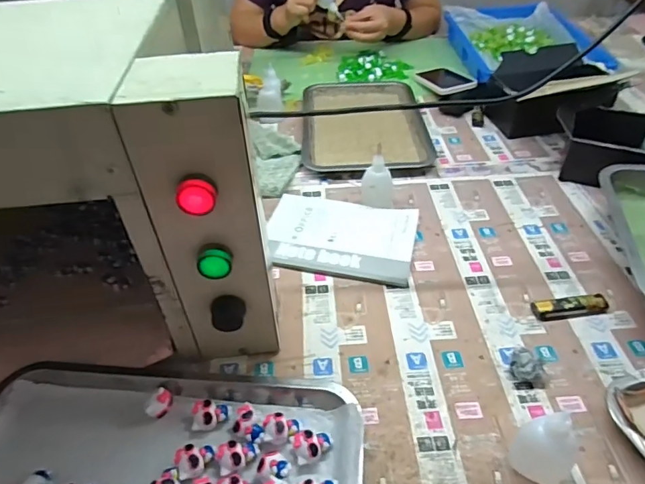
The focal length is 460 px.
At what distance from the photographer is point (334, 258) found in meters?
0.57

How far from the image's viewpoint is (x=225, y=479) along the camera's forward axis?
0.36 meters

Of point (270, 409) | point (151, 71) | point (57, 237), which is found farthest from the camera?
point (57, 237)

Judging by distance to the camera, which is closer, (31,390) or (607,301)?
(31,390)

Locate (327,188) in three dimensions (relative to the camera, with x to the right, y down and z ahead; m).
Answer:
(0.008, -0.080, 0.688)

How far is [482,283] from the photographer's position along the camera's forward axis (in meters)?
0.54

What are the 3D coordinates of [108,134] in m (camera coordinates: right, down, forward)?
(-0.141, -0.071, 0.301)

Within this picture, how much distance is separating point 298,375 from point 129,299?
0.700 feet

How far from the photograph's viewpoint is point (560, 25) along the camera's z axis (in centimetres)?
95.9

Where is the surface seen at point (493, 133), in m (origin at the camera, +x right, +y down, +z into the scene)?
(0.288, -0.183, 0.775)

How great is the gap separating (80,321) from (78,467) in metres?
0.15

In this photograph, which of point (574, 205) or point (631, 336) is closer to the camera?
point (631, 336)

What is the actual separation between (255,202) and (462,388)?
27.0cm

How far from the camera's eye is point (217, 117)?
0.987 feet

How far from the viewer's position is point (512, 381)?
44.5cm

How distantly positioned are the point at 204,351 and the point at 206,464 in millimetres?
110

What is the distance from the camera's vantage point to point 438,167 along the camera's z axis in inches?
28.24

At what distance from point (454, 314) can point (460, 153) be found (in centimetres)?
33.0

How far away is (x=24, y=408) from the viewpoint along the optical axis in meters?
0.43

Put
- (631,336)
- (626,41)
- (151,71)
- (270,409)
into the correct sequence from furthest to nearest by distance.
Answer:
1. (626,41)
2. (631,336)
3. (270,409)
4. (151,71)

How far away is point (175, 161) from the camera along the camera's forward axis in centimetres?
32.1

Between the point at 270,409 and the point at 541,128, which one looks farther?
the point at 541,128

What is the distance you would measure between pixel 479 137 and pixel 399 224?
10.69 inches
